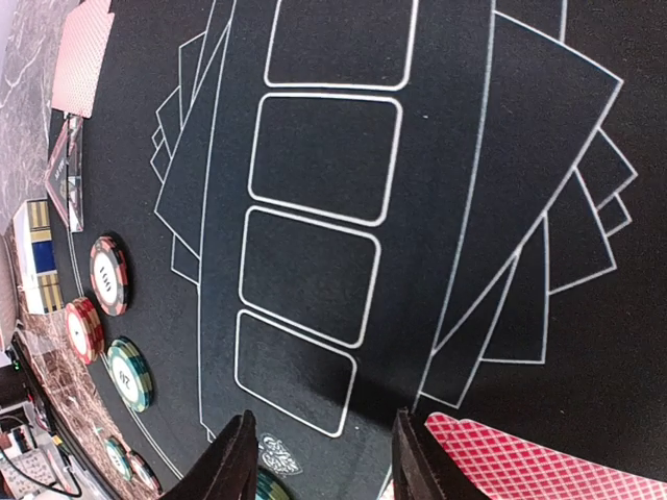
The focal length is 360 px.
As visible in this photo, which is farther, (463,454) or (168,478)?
(168,478)

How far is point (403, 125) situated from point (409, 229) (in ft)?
0.085

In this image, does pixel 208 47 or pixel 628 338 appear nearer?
pixel 628 338

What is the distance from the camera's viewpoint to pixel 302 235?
102 millimetres

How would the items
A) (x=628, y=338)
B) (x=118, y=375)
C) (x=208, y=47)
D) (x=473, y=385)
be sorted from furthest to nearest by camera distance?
(x=118, y=375) → (x=208, y=47) → (x=473, y=385) → (x=628, y=338)

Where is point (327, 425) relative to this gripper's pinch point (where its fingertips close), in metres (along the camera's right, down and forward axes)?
(0.001, 0.006, 0.015)

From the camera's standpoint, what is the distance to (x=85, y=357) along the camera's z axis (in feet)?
0.597

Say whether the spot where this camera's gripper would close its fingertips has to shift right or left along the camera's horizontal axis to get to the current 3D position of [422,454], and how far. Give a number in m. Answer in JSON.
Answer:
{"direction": "right", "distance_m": 0.022}

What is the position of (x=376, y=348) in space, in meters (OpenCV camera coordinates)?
(0.015, 0.027, 0.095)

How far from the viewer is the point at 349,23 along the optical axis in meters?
0.085

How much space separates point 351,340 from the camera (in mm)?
99

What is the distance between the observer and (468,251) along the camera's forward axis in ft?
0.261

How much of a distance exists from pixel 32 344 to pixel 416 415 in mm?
472

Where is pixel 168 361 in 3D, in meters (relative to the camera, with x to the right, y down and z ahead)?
(-0.073, 0.052, 0.151)

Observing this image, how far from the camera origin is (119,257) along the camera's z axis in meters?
0.152

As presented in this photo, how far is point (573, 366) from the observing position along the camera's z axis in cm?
6.9

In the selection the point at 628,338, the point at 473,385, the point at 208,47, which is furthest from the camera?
the point at 208,47

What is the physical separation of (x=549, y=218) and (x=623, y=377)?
45mm

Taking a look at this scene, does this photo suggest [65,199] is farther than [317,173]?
Yes

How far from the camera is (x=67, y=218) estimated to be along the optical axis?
177 millimetres

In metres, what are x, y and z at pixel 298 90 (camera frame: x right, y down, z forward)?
(-0.007, -0.046, 0.096)

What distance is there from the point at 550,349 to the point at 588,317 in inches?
0.47

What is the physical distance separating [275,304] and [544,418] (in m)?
0.086

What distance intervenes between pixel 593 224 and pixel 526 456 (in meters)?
0.064

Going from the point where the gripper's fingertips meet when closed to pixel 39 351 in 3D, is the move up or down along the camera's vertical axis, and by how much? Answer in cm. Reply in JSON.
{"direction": "down", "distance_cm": 7.0}

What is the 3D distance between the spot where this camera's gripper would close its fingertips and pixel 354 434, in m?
0.015

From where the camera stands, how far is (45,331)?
11.24 inches
